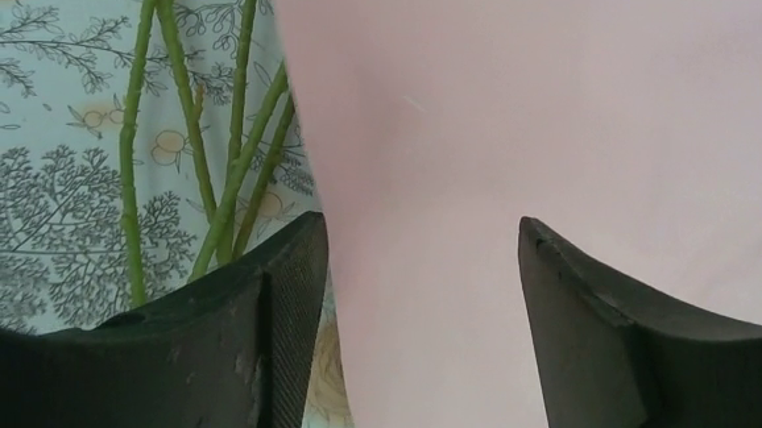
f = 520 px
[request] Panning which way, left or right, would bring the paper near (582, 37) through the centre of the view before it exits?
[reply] Right.
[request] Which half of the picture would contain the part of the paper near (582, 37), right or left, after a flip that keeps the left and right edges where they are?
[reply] Right.
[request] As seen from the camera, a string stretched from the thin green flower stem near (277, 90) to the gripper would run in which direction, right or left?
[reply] Right.
